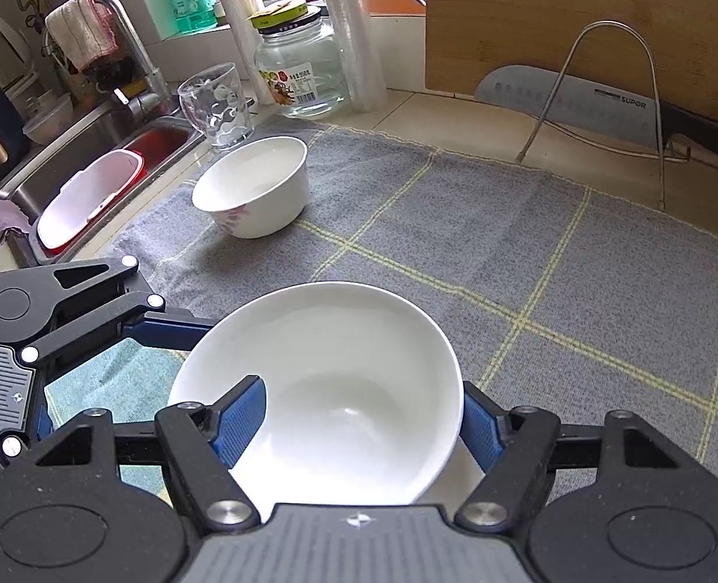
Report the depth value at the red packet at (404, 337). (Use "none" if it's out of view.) none
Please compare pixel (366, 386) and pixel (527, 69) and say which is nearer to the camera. Pixel (366, 386)
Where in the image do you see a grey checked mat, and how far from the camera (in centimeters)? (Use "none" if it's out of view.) (577, 260), 29.7 cm
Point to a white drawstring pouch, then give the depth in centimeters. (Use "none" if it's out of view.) none
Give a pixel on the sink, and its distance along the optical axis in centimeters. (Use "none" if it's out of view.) (99, 144), 92.4 cm
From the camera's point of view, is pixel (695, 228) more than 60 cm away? No
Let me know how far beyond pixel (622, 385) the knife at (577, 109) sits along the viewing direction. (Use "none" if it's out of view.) About 9.1 cm
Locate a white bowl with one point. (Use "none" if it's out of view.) (350, 353)
